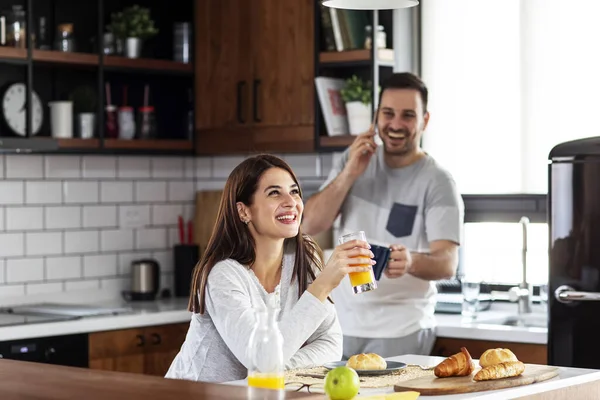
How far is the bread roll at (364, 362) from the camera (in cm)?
288.5
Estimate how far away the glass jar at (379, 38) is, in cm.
501.2
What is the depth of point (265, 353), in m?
2.398
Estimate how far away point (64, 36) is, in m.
5.188
